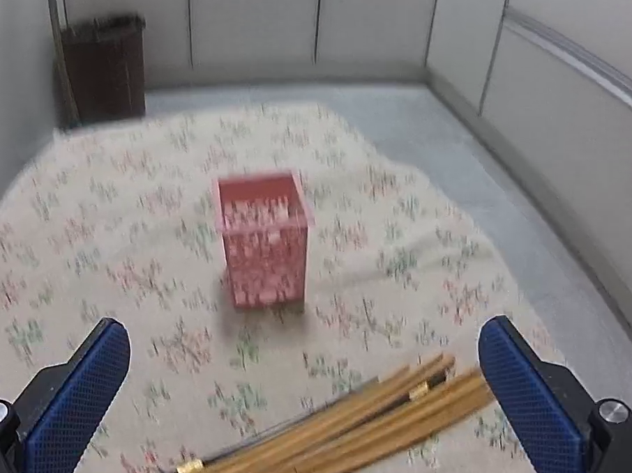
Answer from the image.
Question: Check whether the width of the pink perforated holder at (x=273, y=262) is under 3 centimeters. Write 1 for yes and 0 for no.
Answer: 0

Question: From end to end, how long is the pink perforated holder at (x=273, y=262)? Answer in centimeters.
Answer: 12 centimeters

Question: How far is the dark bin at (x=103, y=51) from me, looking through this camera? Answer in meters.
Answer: 0.96 meters

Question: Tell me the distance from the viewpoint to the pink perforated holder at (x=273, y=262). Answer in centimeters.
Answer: 36 centimeters

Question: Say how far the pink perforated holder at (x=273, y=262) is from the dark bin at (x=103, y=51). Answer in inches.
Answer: 35 inches

